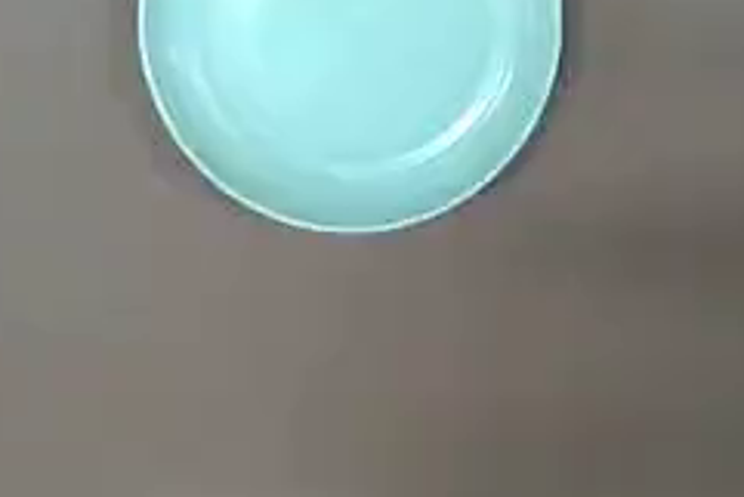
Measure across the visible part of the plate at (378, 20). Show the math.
Real span: about 19.8 cm
Edges: (140, 20), (560, 20)
Span in pixels = 560 - 140 = 420 px
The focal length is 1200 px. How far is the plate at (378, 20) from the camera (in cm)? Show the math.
Depth = focal length * real span / span in pixels = 1200 * 19.8 / 420 = 56.6 cm
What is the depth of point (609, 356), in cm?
62.2
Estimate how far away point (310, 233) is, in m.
0.608
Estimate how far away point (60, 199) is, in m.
0.604
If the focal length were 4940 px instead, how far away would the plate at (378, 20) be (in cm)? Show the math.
Depth = focal length * real span / span in pixels = 4940 * 19.8 / 420 = 232.9 cm
